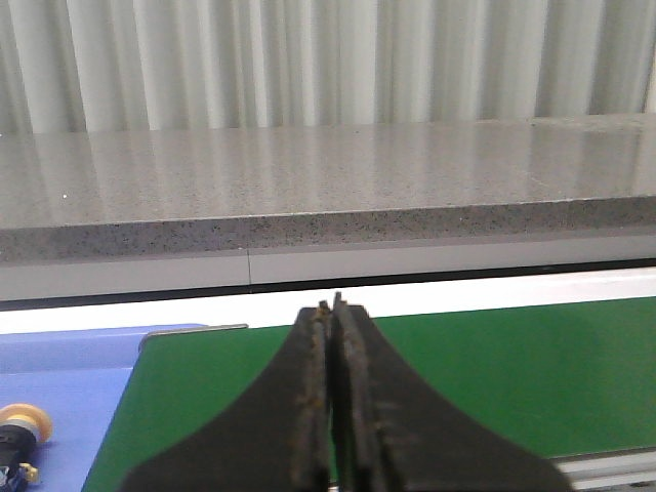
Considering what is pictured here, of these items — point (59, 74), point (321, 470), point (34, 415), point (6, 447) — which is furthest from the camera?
point (59, 74)

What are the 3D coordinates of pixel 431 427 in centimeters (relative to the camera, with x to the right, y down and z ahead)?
(1.4, 2.8, 6.9)

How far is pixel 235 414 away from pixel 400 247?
0.52 meters

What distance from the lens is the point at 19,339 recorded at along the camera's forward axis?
444mm

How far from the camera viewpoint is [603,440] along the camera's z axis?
271 millimetres

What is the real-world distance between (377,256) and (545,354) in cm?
26.2

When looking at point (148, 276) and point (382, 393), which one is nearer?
point (382, 393)

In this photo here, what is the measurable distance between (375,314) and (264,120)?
65.9cm

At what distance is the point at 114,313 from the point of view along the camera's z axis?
54.7 centimetres

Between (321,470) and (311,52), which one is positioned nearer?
(321,470)

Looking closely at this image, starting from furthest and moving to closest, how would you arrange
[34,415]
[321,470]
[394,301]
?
[394,301]
[34,415]
[321,470]

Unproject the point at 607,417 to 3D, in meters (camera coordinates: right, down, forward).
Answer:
(0.158, 0.110, 0.287)

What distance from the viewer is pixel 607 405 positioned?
0.30 meters

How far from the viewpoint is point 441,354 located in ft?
1.14

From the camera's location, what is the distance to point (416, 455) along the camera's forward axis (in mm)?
62

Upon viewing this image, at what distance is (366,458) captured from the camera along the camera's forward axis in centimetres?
7.0

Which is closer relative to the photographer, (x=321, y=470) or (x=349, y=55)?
(x=321, y=470)

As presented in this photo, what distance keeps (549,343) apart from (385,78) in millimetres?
840

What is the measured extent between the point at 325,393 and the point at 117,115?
3.557 feet

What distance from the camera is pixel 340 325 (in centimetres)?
10.7

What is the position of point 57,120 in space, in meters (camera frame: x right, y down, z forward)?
(-0.554, -0.210, 1.036)

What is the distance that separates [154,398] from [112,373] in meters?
0.15

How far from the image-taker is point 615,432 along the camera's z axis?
276 mm
